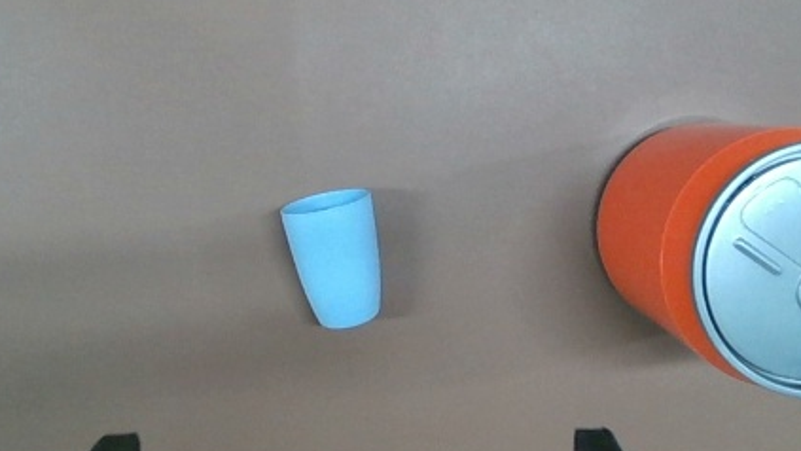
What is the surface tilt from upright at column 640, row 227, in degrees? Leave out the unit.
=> 3
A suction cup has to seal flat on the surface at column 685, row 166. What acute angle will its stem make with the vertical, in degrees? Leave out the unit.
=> 88
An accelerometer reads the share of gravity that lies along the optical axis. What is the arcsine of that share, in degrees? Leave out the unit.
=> 80
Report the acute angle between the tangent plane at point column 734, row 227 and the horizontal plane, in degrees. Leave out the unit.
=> 7
